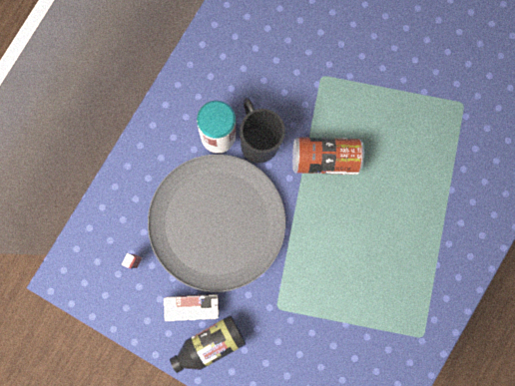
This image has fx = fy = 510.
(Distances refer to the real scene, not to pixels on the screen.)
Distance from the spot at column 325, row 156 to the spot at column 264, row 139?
13.2 cm
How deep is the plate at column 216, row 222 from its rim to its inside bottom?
1.6 cm
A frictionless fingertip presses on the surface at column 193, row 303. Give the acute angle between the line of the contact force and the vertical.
0°
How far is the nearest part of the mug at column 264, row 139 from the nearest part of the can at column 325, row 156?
2.5 cm
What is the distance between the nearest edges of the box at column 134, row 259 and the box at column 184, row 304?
7.8 cm
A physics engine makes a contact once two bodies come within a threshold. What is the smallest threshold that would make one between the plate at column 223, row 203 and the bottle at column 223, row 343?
4.4 cm
